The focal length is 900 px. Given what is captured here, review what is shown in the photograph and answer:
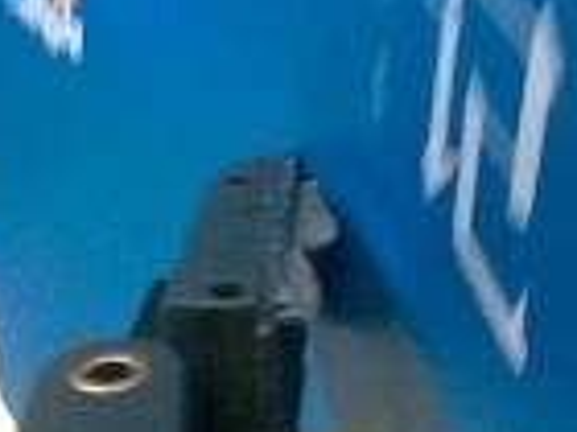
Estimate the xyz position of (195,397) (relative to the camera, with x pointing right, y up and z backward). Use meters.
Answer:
(-0.008, -0.015, -0.075)

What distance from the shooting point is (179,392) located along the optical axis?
69 mm

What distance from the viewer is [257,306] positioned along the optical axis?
0.074 m

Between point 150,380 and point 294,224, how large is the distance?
1.10 inches

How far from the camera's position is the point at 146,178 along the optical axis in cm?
13.8

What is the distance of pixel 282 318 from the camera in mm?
76

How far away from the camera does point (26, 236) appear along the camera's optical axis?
0.624 feet

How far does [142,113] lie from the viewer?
13.2 centimetres

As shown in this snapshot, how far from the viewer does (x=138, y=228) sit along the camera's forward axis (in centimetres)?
14.7

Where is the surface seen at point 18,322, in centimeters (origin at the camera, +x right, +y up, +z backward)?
(-6.1, -2.5, -20.8)

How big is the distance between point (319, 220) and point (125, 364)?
30 millimetres

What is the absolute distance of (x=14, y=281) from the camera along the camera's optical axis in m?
0.202

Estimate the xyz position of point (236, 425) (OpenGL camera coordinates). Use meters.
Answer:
(-0.004, -0.018, -0.076)

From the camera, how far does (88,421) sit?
6.6cm
